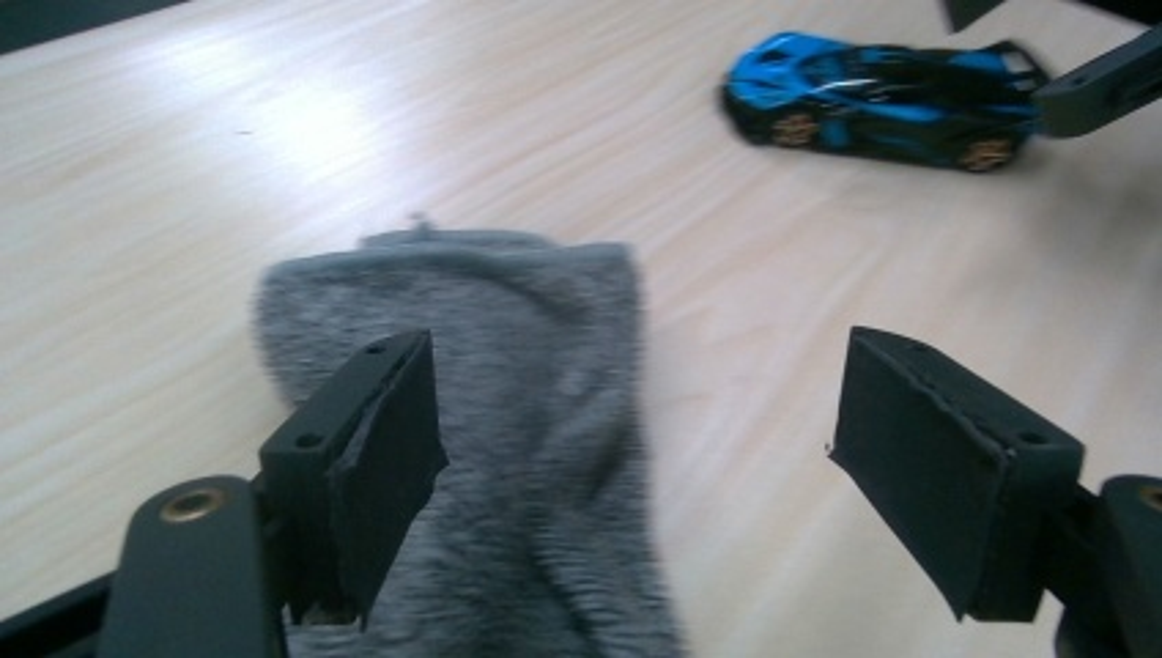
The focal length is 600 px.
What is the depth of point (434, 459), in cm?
9.7
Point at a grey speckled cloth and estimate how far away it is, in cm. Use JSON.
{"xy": [522, 579], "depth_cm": 14.8}
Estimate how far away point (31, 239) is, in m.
0.221
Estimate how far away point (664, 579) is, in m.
0.165
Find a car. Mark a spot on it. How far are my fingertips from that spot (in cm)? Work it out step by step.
Where the fingertips would meet: at (631, 368), depth ≈ 11.4 cm
Car: at (930, 105), depth ≈ 26.9 cm
Ahead = object depth − fingertip depth = 26.9 − 11.4 = 15.5 cm
Right of the fingertips ≈ 14.9 cm
Down from the fingertips ≈ -11.0 cm
Straight-line distance = √(ahead² + right² + down²) = √(15.5² + 14.9² + (-11.0)²) = 24.2 cm
